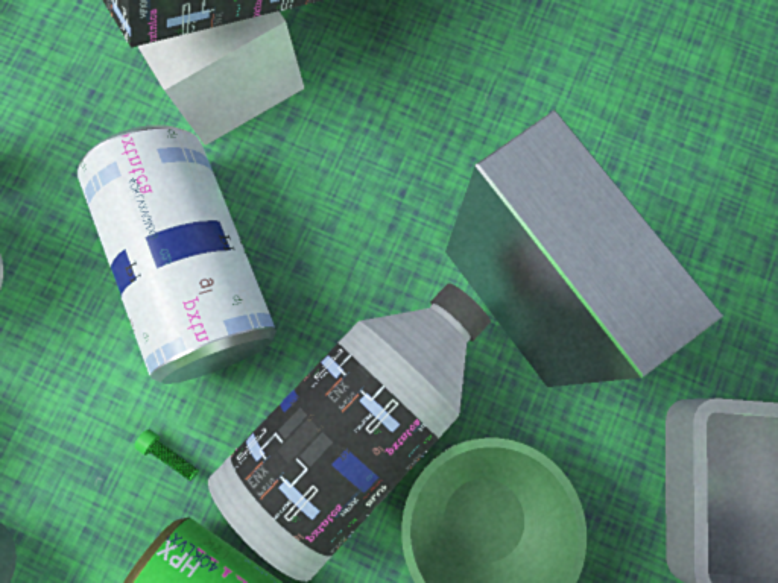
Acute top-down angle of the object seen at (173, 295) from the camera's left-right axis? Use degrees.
approx. 67 deg
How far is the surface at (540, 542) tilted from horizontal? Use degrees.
approx. 44 deg
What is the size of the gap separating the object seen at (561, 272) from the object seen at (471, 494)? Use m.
approx. 0.04 m
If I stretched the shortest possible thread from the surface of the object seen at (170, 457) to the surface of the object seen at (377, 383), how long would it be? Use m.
approx. 0.02 m
